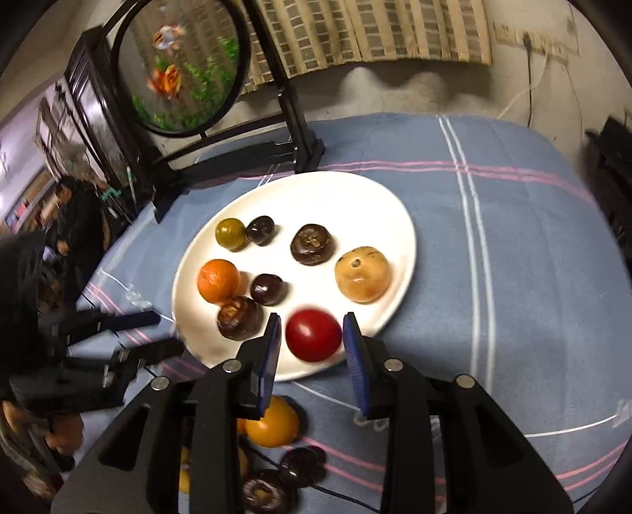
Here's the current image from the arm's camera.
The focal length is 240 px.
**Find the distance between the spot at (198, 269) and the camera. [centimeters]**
The camera is 27.1 cm from the spot at (198, 269).

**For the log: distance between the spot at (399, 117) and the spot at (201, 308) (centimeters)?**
roughly 45.4 cm

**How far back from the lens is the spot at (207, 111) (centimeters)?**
I'd say 31.5 cm.

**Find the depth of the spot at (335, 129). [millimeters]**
The depth is 434 mm.

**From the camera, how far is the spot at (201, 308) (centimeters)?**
Depth: 23.8 cm.

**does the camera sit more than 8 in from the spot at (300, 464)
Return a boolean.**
false

